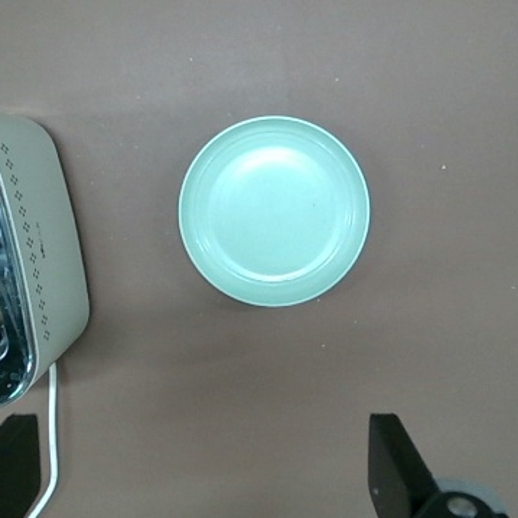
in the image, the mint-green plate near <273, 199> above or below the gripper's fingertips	above
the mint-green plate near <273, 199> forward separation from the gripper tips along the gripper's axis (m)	0.436
